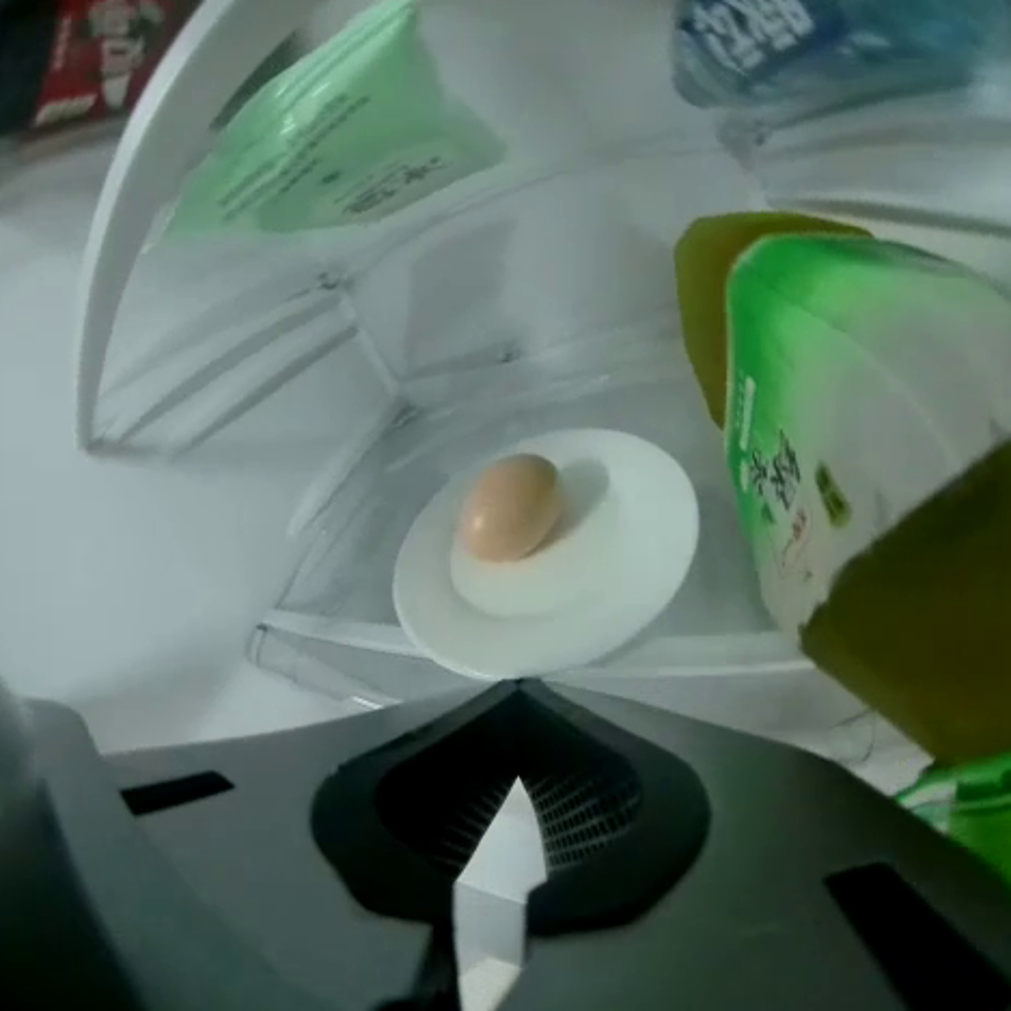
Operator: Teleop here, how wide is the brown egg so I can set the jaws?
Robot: 44 millimetres.
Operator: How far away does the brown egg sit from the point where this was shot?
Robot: 138 millimetres.
